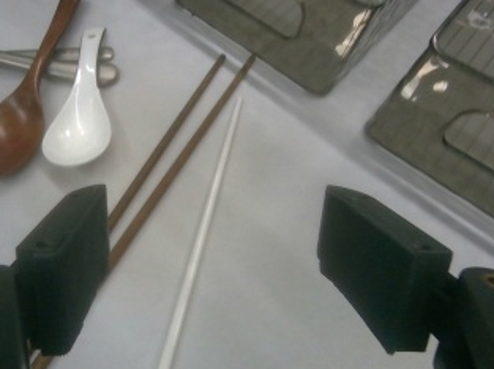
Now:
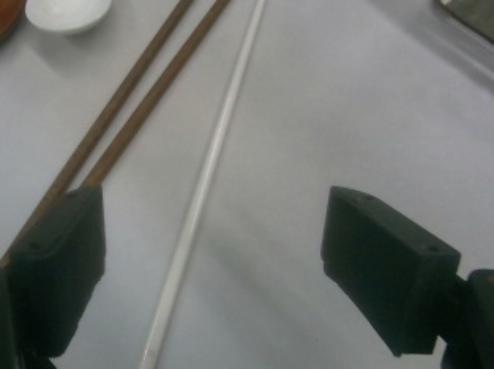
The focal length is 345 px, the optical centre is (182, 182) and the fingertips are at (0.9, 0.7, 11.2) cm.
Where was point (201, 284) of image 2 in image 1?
out of view
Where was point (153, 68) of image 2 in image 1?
[145, 188]
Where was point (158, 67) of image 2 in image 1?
[148, 188]
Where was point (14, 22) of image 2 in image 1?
[31, 155]
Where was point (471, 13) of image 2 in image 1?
[393, 143]
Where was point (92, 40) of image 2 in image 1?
[93, 169]
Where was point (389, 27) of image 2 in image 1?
[332, 152]
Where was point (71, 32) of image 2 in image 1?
[77, 165]
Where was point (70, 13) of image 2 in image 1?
[77, 148]
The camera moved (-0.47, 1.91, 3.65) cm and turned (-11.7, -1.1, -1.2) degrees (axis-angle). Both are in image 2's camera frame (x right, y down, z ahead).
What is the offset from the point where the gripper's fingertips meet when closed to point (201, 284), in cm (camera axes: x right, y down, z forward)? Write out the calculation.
In image 1: out of view, so can't triangulate
Depth by eye ≈ 15.6 cm
Right of the camera = (x − centre x) × depth / focal length = (201 − 182) × 15.6 / 345 = 0.9 cm
Down from the camera = (y − centre y) × depth / focal length = (284 − 182) × 15.6 / 345 = 4.6 cm
Offset = (right, down, depth) − fingertips = (0.9, 4.6, 15.6) − (0.9, 0.7, 11.2) = (0.0, 3.9, 4.4) cm
Between the fingers? no
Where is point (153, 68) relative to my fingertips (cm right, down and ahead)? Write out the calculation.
In image 1: (145, 188)
Lens distortion: small
Corrected for the turn = (145, 188) rotated by (11.7, 1.1, 1.2) degrees = (152, 116)
Shift in y = 116 − 68 = 48 px
Pixels from centre = 116 − 182 = -66 px
Depth = (focal length × move down − pixels from centre × move ahead) / shift = (345 × 1.91 − (-66) × 3.65) / 48 = (658.95 − (-240.9)) / 48 = 899.85 / 48 = 18.7 cm
Right of the camera = (x − centre x) × depth / focal length = (153 − 182) × 18.7 / 345 = -1.6 cm
Down from the camera = (y − centre y) × depth / focal length = (68 − 182) × 18.7 / 345 = -6.2 cm
Offset = (right, down, depth) − fingertips = (-1.6, -6.2, 18.7) − (0.9, 0.7, 11.2) = (-2.5, -6.9, 7.5) cm
Between the fingers? no
